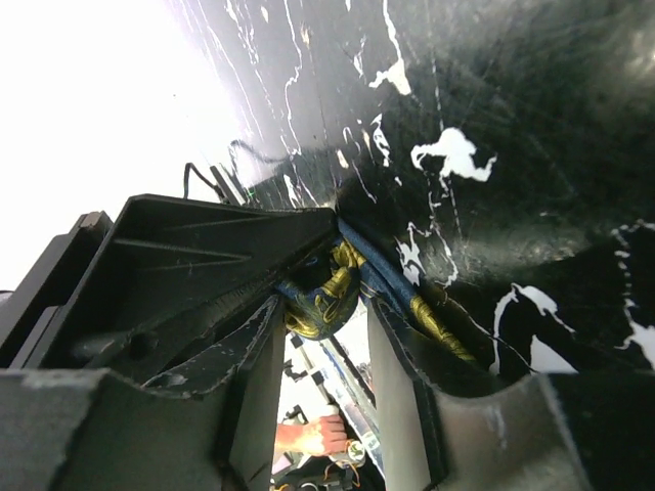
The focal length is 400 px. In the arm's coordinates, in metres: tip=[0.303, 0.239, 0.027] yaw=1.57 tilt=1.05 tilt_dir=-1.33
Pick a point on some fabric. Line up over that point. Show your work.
Fabric: pixel (319, 311)
Going straight down, the gripper lands at: (367, 279)
Offset right in the image ≈ 0.003 m
Offset up in the image ≈ 0.001 m
Image right, in the arm's axes = (cos(yaw), sin(yaw)) = (cos(1.57), sin(1.57)) = (0.001, 1.000)
Image up, in the arm's axes = (-sin(yaw), cos(yaw)) = (-1.000, 0.001)
Move = offset right × image right + offset up × image up = 0.003 × (0.001, 1.000) + 0.001 × (-1.000, 0.001) = (-0.001, 0.003) m
New position = tip + move = (0.303, 0.239) + (-0.001, 0.003) = (0.302, 0.242) m
Length of the move = √((-0.001)² + 0.003²) = 0.003 m
Lined up to begin with (within 0.02 m)? 0.003 < 0.02, so yes
